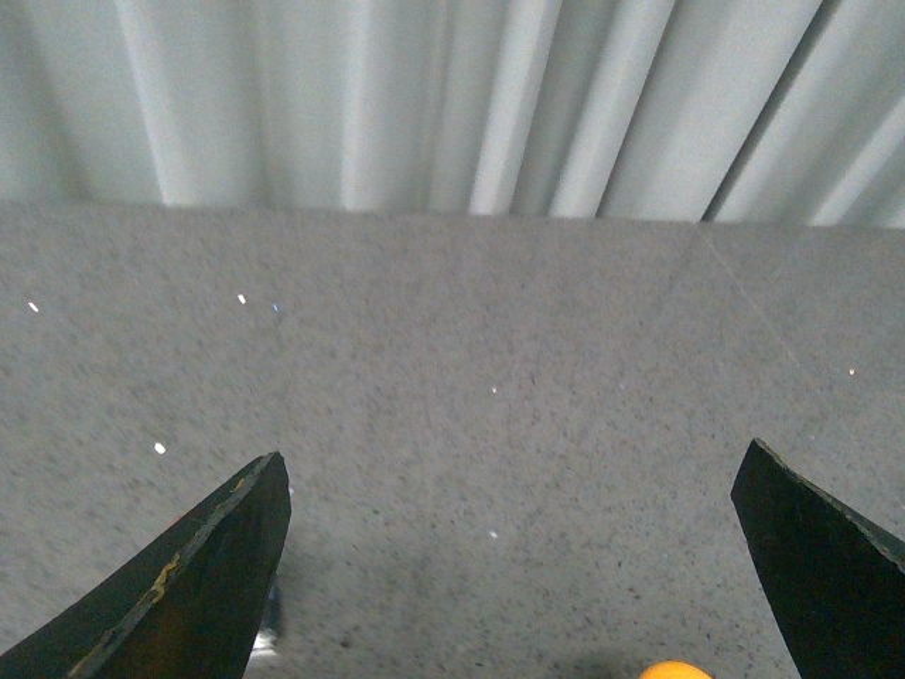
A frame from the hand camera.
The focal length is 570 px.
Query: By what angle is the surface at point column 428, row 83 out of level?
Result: 90°.
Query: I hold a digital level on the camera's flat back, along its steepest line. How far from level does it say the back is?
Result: 47°.
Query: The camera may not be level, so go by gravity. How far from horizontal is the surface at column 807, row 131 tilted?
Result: 89°.
